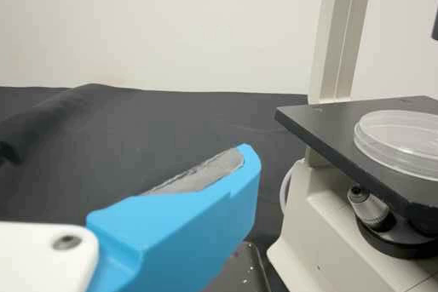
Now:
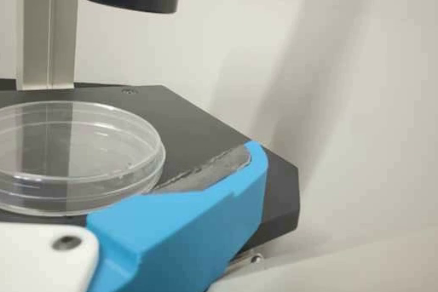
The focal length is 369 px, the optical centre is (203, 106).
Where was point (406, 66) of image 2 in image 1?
out of view
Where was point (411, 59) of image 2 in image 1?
out of view
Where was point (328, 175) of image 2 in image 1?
out of view
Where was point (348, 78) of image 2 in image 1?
out of view
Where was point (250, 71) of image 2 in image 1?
out of view
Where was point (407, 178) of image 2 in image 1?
out of view
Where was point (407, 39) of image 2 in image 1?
out of view
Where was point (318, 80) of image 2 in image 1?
out of view
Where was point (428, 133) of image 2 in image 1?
out of view
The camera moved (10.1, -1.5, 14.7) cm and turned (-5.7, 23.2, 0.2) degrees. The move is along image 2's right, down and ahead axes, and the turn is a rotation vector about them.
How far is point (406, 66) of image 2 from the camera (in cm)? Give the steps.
In image 1: out of view, so can't triangulate
Estimated depth ≈ 40.1 cm
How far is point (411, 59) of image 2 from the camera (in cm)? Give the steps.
In image 1: out of view, so can't triangulate
Estimated depth ≈ 39.7 cm
